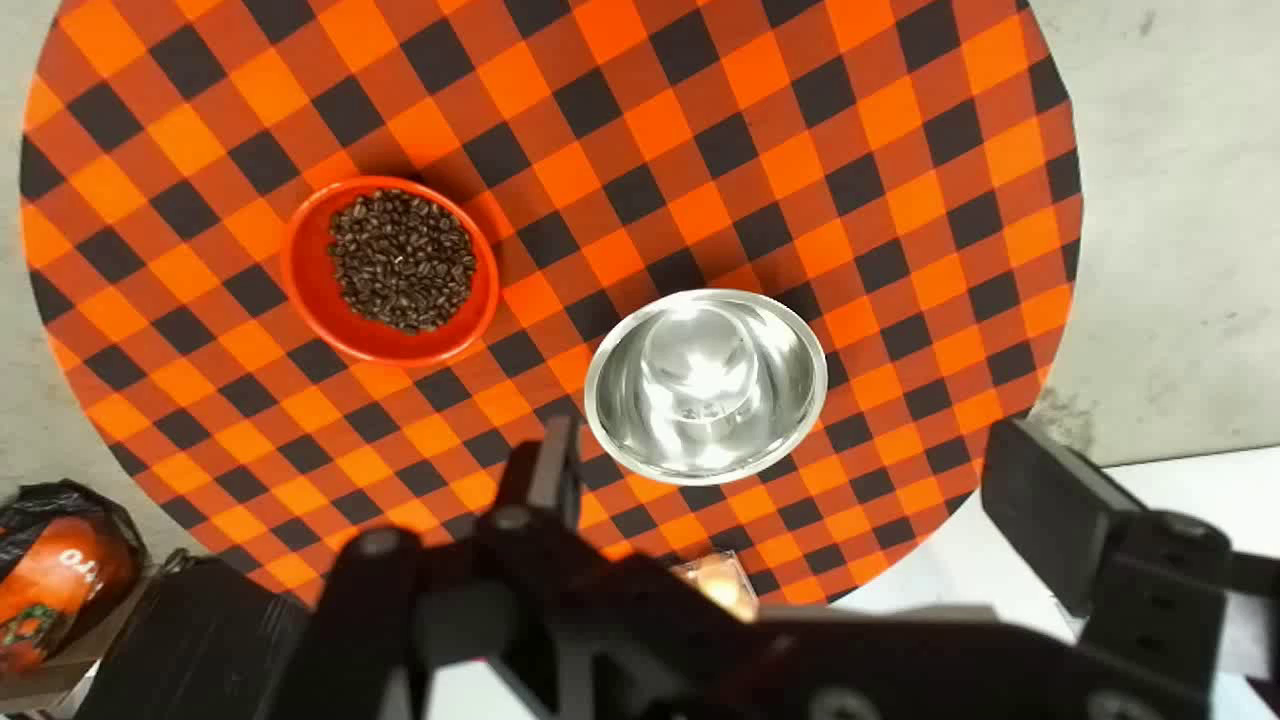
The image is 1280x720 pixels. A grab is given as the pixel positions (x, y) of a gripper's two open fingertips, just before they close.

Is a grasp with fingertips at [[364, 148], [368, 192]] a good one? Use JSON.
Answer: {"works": true}

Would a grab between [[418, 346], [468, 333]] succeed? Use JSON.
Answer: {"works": false, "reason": "too_narrow"}

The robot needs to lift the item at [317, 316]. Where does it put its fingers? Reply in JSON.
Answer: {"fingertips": [[424, 319], [455, 363]]}

